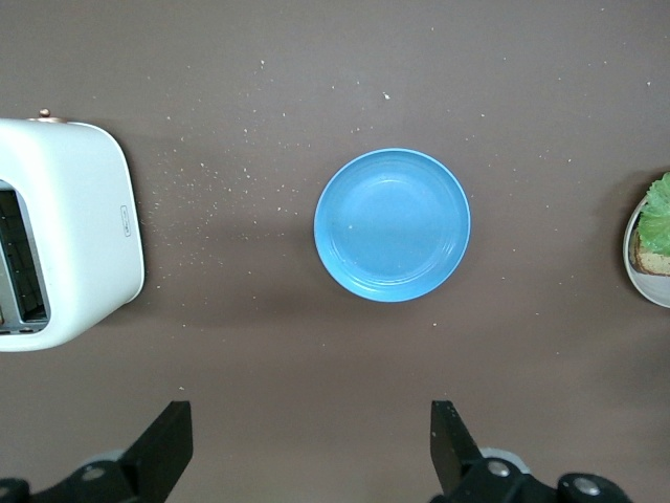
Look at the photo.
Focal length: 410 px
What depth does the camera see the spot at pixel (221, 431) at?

0.615 m

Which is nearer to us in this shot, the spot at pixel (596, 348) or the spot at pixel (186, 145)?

The spot at pixel (186, 145)

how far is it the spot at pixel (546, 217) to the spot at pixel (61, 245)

0.565 m

